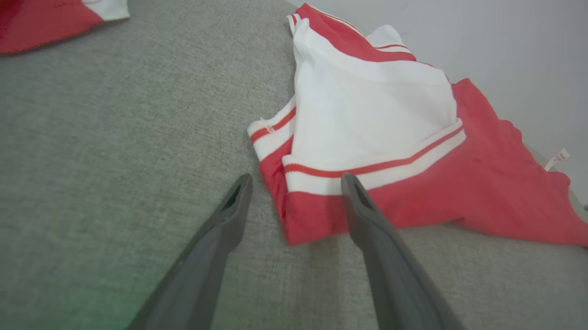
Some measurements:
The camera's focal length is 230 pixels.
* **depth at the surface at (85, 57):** 9.3cm.
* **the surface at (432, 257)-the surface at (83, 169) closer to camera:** The surface at (83, 169).
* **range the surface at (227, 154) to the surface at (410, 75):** 15.6cm.
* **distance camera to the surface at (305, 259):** 9.6cm.
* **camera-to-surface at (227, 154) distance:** 10.2cm.
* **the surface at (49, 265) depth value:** 6.3cm.
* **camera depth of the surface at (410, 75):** 17.1cm.
